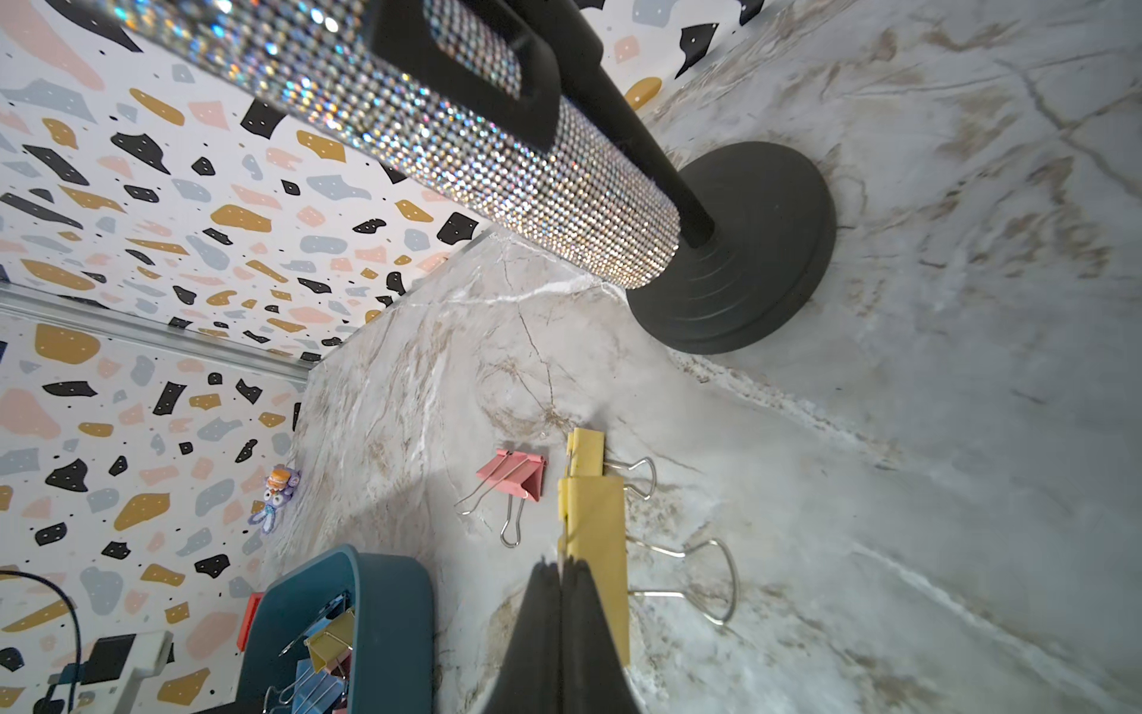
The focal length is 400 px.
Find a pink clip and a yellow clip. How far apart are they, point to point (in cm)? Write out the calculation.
Pink clip: at (515, 473), depth ≈ 27.2 cm
Yellow clip: at (596, 544), depth ≈ 11.9 cm
Offset across the image ≈ 4.8 cm
Depth offset = 27.2 - 11.9 = 15.3 cm
Total distance = √(offset across the image² + depth offset²) = √(4.8² + 15.3²) = 16.0 cm
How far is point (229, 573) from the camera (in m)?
0.657
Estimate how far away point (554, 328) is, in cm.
30.9
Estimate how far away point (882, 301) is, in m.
0.167
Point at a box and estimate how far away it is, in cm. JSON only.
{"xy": [396, 619], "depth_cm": 27.9}
